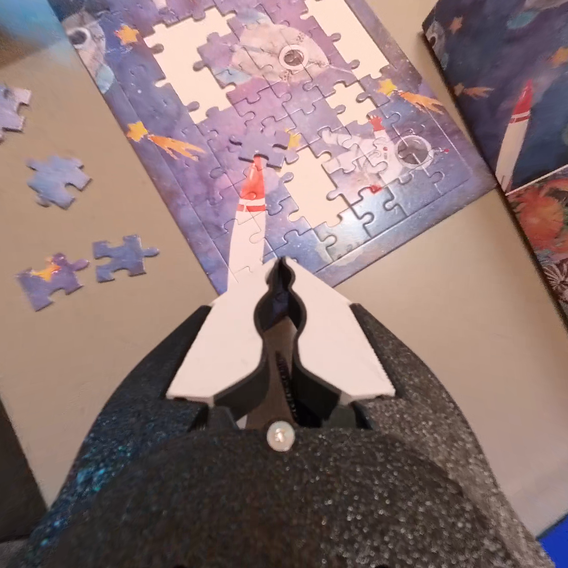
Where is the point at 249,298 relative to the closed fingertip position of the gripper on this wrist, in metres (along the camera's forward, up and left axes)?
(-0.053, -0.021, 0.014)

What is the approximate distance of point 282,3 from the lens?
188 mm

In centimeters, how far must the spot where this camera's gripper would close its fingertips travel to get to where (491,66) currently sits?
19.2

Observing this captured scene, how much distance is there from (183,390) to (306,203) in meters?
0.14

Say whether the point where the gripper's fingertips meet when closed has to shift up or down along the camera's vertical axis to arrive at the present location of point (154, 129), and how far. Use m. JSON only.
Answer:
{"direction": "up", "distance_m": 0.095}

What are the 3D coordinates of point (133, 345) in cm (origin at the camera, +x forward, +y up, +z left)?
(15.0, -3.9, 9.4)

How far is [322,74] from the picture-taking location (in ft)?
0.60

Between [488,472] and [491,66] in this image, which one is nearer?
[488,472]

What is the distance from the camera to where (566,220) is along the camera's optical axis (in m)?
0.15

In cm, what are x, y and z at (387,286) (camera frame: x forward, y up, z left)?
(16.3, -0.2, -7.1)

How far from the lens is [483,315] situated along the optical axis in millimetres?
163

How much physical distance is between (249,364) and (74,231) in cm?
16.5

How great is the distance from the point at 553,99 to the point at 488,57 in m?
0.05

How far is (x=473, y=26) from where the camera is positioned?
162 millimetres

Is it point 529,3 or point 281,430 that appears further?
point 529,3

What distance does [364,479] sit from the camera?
0.148 feet

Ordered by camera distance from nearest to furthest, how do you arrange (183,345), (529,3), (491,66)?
1. (183,345)
2. (529,3)
3. (491,66)

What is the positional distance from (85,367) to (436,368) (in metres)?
0.22

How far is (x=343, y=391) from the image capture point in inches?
2.53

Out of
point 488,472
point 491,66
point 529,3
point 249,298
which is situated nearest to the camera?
point 488,472

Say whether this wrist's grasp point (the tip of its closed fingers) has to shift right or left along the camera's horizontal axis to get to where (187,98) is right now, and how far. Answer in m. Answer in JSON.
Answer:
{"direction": "left", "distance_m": 0.070}

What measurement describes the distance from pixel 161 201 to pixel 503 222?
0.800 feet

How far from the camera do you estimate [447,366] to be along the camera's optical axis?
0.515 feet

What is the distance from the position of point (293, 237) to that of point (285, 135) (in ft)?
0.26

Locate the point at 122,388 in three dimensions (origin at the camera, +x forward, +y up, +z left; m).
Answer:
(0.065, -0.029, 0.044)

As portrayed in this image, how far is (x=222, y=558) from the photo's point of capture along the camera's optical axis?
0.121ft

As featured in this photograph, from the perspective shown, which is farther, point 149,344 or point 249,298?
point 149,344
